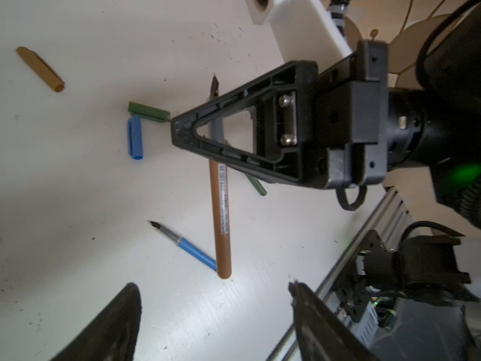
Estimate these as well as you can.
Can you tell me whether the blue pen near (188,248) is within 10 inches of the gripper's fingertips in a straight line? Answer in JSON. -> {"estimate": true}
In the picture, does the green cap near (147,112) sit to the left or to the right of the jaws of the gripper? Answer in JSON. -> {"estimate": "left"}
Answer up or down. In the frame, which way is the orange-brown pen near (219,212) from the green cap near (147,112)? Answer in JSON. -> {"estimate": "down"}
Relative to where the green cap near (147,112) is, is the orange-brown pen near (219,212) closer to the lens or farther from it? Answer in JSON. -> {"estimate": "closer"}
